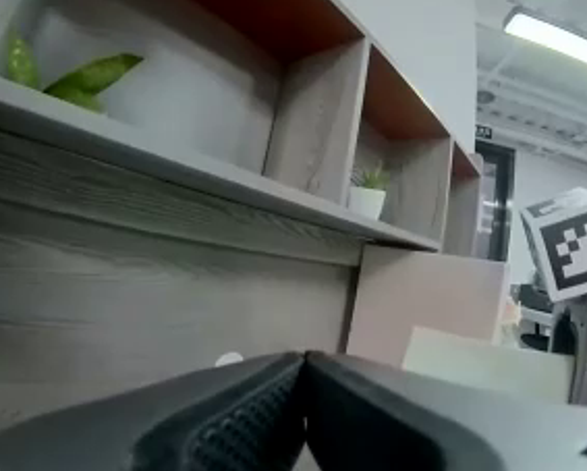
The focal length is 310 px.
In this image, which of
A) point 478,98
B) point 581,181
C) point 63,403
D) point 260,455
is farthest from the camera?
point 581,181

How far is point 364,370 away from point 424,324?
424 mm

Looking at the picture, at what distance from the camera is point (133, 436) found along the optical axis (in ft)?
0.20

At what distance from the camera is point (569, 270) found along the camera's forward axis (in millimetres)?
191

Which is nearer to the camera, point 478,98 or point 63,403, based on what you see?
point 63,403

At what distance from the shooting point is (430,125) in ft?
1.69

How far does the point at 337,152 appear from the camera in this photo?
32.2cm

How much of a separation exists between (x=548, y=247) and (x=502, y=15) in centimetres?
241.4

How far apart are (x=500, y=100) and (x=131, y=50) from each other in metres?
3.64

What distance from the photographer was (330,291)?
53.8 centimetres

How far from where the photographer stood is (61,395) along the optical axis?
256mm

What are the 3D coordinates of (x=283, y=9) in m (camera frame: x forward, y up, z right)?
(0.295, 0.251, -0.012)

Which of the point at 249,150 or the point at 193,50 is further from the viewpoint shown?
the point at 249,150

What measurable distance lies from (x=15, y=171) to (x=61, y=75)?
0.321 feet

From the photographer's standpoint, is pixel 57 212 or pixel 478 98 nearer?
pixel 57 212

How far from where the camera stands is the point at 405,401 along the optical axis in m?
0.08

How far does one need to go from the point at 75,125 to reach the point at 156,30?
0.21m

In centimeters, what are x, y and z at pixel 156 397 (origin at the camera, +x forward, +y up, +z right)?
(7.8, -4.5, -3.7)

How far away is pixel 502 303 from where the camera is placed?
41.3 centimetres

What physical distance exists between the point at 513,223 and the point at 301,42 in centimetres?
398.7

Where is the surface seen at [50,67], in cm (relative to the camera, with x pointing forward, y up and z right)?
(21.6, 14.6, -22.1)

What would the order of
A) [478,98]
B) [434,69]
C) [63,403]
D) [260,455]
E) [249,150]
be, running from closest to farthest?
[260,455] → [63,403] → [249,150] → [434,69] → [478,98]

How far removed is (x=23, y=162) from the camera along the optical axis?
20.5 cm
